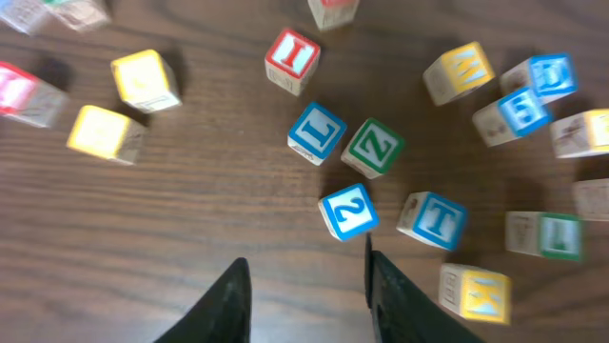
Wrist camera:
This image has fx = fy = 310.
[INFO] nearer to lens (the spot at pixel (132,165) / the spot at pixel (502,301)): spot at pixel (502,301)
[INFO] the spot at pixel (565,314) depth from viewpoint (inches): 9.0
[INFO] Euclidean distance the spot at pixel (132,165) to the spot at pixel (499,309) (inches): 10.7
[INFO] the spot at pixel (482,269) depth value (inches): 8.6
